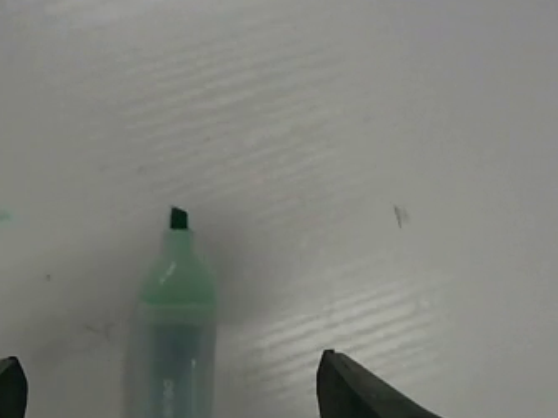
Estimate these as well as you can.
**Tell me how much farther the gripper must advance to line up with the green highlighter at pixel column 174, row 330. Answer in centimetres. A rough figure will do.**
4 cm

